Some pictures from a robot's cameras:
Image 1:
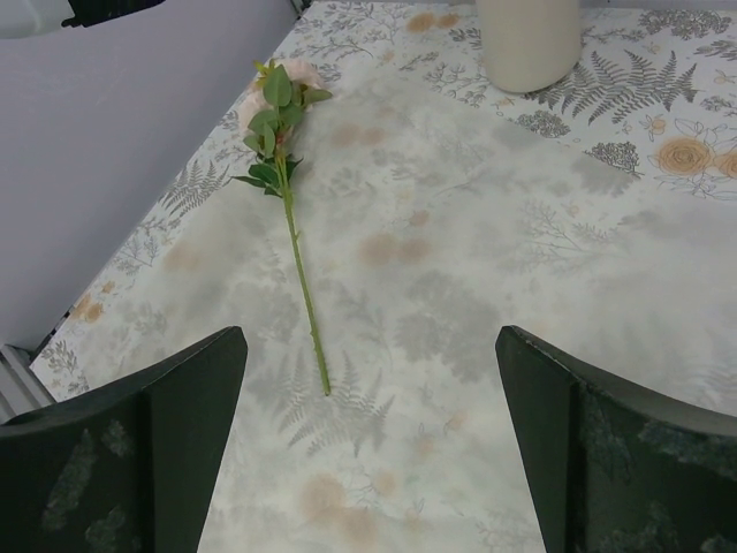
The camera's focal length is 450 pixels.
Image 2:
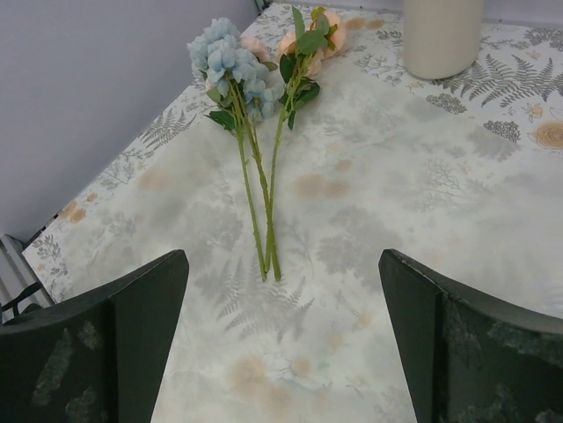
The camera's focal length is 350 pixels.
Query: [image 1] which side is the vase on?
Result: right
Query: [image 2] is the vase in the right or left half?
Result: right
